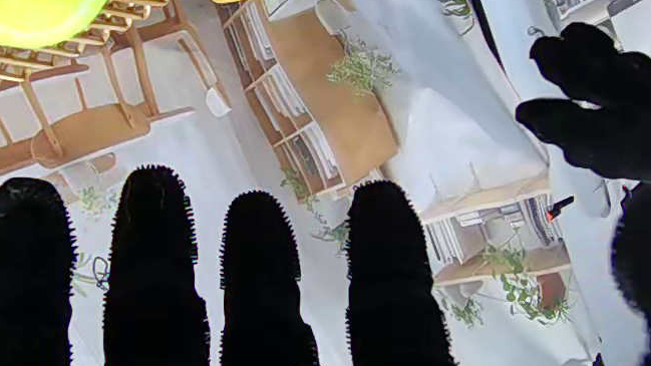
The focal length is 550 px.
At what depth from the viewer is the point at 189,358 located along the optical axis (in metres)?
0.100

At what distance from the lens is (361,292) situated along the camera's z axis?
0.124m

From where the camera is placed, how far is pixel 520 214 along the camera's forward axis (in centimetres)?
127.9

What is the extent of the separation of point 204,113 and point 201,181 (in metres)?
0.116

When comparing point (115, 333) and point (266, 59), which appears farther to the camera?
point (266, 59)

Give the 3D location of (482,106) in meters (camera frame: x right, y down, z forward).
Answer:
(0.334, -0.166, 1.203)

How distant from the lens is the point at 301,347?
118mm

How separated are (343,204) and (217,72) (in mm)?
341

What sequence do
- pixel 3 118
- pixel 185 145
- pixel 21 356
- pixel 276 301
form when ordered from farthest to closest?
pixel 185 145
pixel 3 118
pixel 276 301
pixel 21 356

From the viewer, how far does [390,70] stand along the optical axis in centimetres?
108.2

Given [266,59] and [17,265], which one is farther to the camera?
[266,59]

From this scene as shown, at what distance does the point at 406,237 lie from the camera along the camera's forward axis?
0.129 meters

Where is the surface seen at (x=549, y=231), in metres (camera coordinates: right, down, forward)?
(0.512, 0.109, 1.317)

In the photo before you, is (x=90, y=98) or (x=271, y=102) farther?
(x=271, y=102)

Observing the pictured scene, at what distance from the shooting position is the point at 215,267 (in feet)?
2.696

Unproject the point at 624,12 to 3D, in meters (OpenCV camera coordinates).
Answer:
(1.188, -0.686, 2.256)

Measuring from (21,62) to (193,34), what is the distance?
614mm

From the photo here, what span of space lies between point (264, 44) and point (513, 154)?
59.6cm

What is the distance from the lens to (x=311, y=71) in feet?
3.482

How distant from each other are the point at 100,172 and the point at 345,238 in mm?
467

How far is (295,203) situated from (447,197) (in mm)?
340

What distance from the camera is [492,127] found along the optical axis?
120.3 cm

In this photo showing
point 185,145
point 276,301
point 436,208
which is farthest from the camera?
point 436,208
